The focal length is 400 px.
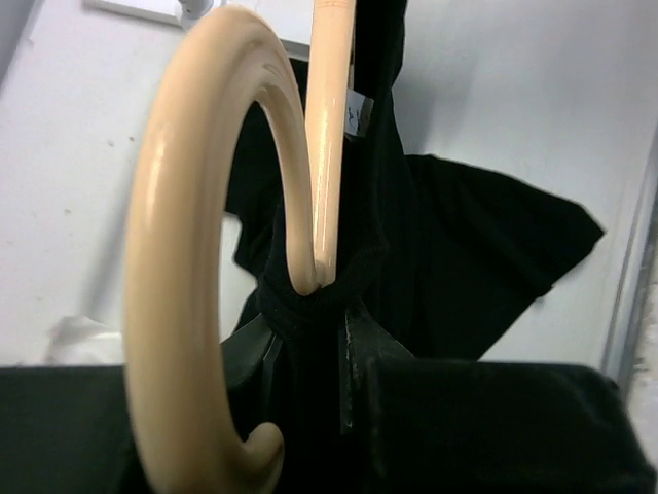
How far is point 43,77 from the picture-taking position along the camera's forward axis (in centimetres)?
47.8

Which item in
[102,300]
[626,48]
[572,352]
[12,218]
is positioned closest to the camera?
[572,352]

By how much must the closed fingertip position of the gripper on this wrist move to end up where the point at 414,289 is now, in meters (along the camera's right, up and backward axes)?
(0.076, -0.015, -0.189)

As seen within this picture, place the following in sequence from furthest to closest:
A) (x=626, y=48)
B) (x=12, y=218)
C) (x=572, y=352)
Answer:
(x=12, y=218), (x=626, y=48), (x=572, y=352)

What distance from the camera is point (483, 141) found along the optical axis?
35.4cm

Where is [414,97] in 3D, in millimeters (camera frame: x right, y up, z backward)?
(78, 145, -374)

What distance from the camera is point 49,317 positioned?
42.2 cm

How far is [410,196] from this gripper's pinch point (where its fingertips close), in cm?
22.1

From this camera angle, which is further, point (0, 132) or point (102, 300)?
point (0, 132)

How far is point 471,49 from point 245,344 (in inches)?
14.89

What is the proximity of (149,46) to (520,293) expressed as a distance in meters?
0.47

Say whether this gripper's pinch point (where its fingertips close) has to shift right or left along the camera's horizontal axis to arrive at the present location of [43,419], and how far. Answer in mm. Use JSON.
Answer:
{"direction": "left", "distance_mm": 17}

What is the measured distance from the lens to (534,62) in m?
0.36

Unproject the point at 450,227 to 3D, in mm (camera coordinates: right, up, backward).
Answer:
(102, 21, -345)

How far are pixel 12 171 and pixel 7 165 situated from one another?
0.01 meters

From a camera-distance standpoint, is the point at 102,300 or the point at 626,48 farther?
the point at 102,300

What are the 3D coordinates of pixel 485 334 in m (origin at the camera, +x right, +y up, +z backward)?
(0.126, -0.067, -0.327)

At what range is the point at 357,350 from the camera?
0.09 meters

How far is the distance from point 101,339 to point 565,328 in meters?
0.41

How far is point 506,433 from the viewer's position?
0.101 ft

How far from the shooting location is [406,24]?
0.39 metres

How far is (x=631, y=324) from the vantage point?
0.31m

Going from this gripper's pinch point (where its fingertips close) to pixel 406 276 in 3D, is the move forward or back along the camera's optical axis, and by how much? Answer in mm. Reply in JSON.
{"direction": "forward", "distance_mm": 183}

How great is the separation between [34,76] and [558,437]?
0.63m

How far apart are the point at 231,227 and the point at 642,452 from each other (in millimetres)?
382

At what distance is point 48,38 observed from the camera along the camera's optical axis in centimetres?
48.5
